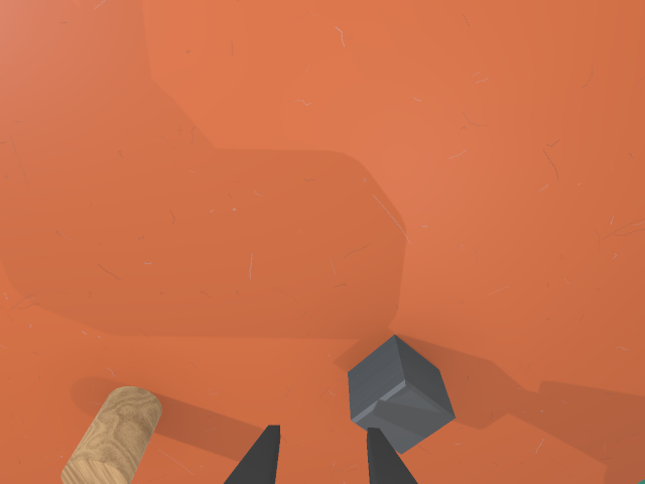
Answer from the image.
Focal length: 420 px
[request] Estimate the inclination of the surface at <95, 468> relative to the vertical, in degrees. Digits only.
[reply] 90
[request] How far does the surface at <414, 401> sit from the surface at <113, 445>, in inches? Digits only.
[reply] 5.0
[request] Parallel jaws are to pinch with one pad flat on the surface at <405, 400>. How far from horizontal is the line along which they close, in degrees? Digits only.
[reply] 90
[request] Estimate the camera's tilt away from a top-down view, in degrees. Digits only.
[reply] 26
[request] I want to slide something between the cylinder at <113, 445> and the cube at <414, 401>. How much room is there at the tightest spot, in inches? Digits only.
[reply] 3.8
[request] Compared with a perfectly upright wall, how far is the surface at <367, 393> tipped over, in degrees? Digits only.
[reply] 0
